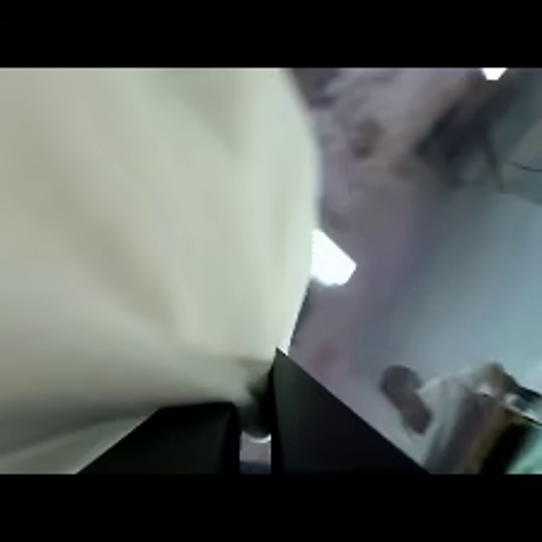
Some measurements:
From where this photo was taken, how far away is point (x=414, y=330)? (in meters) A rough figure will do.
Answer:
I'd say 0.57m.
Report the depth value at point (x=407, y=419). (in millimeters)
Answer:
679mm, roughly.
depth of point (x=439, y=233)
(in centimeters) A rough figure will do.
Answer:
The depth is 51cm.
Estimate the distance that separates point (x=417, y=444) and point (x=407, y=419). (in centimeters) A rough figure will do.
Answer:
9cm
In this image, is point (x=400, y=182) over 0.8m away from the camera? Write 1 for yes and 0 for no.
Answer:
0
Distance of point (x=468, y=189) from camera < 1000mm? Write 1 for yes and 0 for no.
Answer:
1
